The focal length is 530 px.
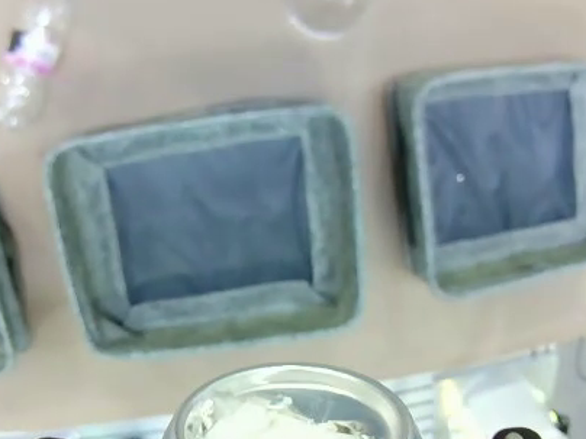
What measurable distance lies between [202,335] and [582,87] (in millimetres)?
533

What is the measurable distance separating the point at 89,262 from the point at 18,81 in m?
0.201

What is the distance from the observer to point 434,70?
55.8 cm

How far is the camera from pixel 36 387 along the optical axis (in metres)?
0.573

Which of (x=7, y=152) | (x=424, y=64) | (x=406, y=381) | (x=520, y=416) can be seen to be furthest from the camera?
(x=406, y=381)

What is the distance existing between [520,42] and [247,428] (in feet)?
1.945

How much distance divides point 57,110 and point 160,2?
0.155 meters

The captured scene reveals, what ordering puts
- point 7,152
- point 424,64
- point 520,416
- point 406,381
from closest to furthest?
1. point 7,152
2. point 424,64
3. point 520,416
4. point 406,381

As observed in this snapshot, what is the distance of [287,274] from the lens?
0.582 meters

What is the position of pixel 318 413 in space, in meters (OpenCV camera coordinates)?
(0.006, 0.042, 0.112)

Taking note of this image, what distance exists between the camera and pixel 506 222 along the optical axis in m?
0.605

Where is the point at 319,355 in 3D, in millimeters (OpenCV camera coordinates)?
(33, 159, 614)

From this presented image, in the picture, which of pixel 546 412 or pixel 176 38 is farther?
pixel 546 412

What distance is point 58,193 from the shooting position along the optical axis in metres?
0.472

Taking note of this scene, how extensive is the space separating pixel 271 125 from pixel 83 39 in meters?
0.214

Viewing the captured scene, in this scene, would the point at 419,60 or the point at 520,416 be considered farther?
the point at 520,416

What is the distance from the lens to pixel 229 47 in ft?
1.718

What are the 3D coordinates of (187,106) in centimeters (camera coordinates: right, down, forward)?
(-10.5, -11.7, 53.1)

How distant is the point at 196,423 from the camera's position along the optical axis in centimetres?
10.5

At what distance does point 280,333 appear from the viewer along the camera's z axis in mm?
525

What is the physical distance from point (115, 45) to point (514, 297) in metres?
0.551

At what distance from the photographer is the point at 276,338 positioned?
51.6cm
